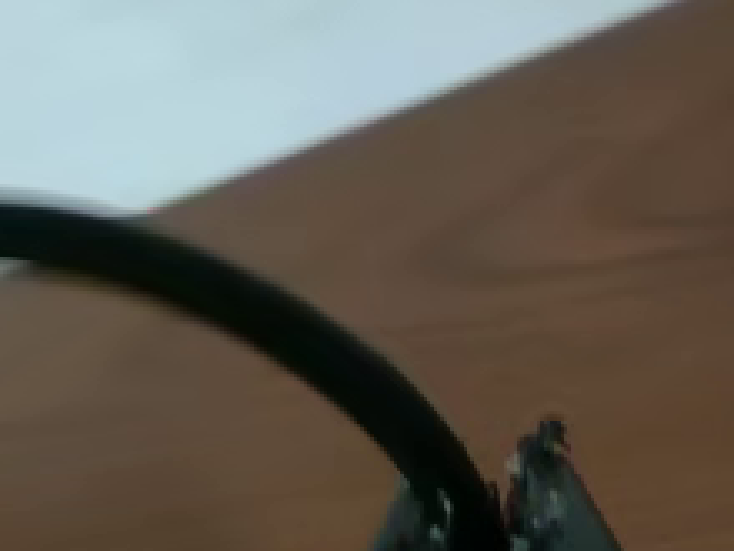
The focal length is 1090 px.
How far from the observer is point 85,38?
1.846 ft

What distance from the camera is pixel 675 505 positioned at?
1.328 feet

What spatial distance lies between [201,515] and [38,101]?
24.3cm

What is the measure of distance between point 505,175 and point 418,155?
2.40 inches

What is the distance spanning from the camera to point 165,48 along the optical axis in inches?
22.16

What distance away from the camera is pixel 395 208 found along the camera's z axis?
22.27 inches

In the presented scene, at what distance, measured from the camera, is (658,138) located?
483 mm

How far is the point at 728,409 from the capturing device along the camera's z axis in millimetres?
408

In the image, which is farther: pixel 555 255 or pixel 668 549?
pixel 555 255

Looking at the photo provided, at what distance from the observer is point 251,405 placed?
56.3cm

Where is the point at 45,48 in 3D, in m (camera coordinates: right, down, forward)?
(-0.167, -0.119, 0.570)

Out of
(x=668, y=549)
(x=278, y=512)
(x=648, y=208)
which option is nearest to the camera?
(x=668, y=549)

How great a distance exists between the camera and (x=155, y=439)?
598 mm

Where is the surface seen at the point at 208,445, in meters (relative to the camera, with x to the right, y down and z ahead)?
(-0.079, 0.085, 0.570)

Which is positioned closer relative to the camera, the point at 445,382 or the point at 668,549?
the point at 668,549

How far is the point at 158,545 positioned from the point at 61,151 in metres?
0.236

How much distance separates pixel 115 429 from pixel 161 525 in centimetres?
7.8

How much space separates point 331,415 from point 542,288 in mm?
120

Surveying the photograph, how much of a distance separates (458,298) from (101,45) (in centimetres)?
23.0

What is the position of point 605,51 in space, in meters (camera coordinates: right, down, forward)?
(0.120, -0.112, 0.528)

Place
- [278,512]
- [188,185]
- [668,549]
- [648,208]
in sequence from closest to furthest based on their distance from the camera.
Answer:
[668,549] → [648,208] → [278,512] → [188,185]

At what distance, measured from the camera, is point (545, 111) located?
1.752 ft
